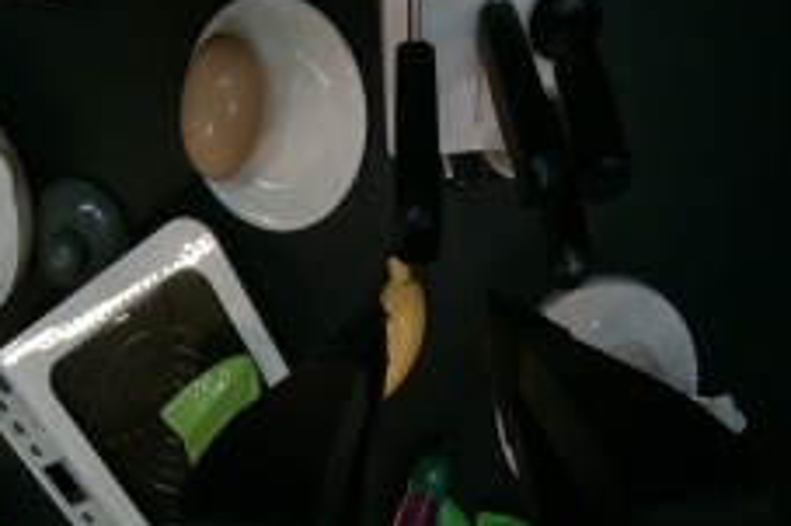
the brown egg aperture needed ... 39 mm.
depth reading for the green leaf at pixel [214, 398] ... 298 mm.
